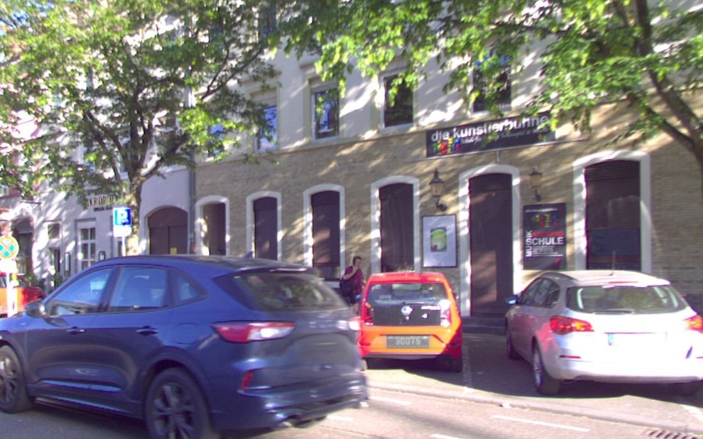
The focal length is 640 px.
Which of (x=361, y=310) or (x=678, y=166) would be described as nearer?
(x=361, y=310)

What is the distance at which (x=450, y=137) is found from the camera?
1597 cm

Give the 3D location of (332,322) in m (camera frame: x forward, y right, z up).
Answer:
(4.39, -0.13, -0.69)

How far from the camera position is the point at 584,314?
25.5 ft

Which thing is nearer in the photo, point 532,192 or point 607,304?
point 607,304

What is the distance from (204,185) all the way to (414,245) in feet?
25.5

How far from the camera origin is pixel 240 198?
19.5 m

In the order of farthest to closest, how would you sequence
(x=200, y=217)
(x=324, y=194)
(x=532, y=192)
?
(x=200, y=217)
(x=324, y=194)
(x=532, y=192)

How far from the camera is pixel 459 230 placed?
1562 centimetres

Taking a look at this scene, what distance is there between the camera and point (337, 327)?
4.33 m

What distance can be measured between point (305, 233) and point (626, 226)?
7.93 meters

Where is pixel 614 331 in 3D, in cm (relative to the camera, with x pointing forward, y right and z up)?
(758, 288, -122)

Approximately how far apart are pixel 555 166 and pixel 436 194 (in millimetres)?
2591

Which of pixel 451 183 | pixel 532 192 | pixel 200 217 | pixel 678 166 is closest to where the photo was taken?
pixel 678 166

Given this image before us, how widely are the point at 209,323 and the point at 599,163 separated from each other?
1130cm

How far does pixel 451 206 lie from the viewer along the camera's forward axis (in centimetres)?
1578

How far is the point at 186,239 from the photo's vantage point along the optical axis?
69.4ft

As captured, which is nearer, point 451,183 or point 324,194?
point 451,183

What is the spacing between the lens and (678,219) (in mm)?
13291

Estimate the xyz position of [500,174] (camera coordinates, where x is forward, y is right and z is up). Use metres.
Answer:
(15.18, 3.30, 0.96)

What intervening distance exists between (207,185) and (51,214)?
9.32 metres

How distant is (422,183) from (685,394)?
892 centimetres

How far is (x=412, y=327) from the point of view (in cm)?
497
